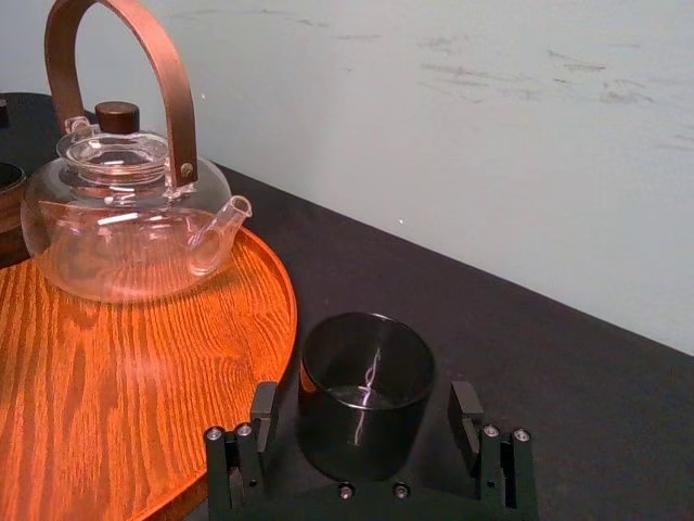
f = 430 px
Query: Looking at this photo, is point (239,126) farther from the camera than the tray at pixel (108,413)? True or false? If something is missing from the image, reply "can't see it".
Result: True.
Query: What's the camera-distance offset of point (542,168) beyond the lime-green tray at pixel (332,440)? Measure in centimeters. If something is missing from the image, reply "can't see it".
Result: can't see it
